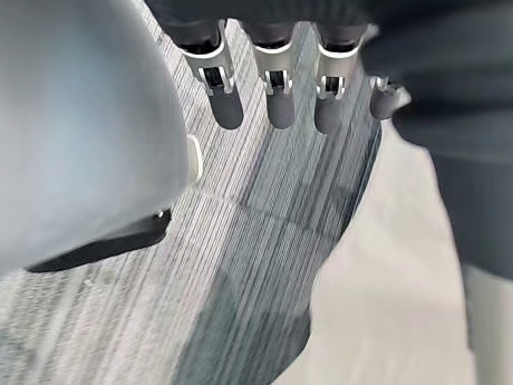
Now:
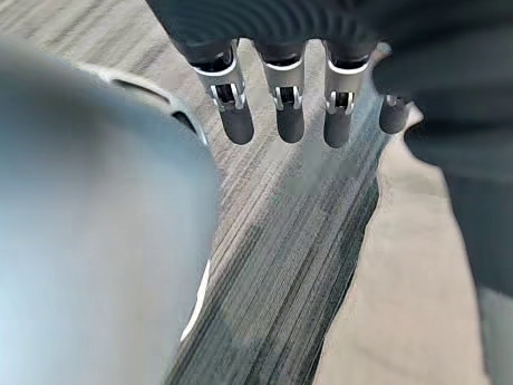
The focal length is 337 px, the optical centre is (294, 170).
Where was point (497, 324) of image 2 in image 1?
on the gripper
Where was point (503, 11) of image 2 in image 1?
on the gripper
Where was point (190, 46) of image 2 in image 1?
on the gripper
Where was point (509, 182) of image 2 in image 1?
on the gripper
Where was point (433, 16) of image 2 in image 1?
on the gripper
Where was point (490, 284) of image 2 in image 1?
on the gripper
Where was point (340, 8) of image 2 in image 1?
on the gripper
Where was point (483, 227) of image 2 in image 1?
on the gripper
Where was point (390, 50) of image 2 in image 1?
on the gripper
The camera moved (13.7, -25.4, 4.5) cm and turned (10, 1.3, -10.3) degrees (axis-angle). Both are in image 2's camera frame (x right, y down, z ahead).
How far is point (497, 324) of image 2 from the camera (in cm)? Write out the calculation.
In image 1: it moves with the camera, so can't triangulate
Depth ~ 6.9 cm
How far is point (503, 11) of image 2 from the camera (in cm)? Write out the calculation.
In image 1: it moves with the camera, so can't triangulate
Depth ~ 4.8 cm
